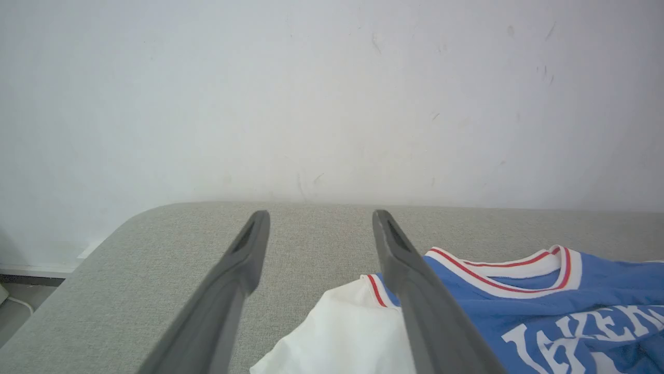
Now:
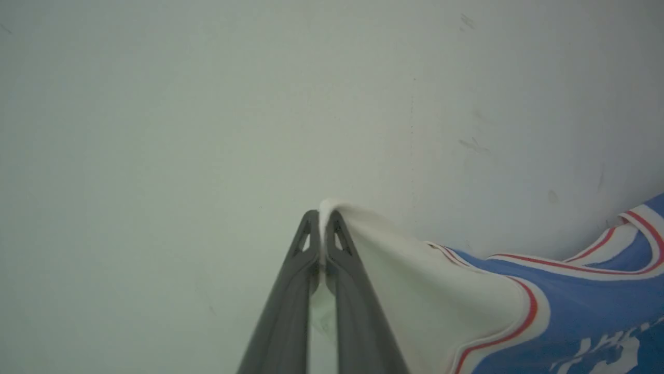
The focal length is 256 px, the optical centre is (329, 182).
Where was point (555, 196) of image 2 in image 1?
[493, 27]
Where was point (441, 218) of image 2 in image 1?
[420, 21]
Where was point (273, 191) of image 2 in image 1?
out of view
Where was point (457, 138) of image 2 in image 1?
out of view
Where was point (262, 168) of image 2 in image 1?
out of view
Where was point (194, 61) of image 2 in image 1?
out of view
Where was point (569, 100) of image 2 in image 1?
out of view
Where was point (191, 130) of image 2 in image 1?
out of view
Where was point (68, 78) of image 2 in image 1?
out of view
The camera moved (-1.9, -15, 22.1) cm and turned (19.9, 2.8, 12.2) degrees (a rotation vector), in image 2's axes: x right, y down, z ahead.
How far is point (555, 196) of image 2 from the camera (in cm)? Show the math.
Match in image 1: (493, 27)
Lens distortion: too large to triangulate
Estimated depth ≈ 22.3 cm
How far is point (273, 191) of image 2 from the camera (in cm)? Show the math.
Match in image 1: out of view, so can't triangulate
Estimated depth ≈ 19.8 cm
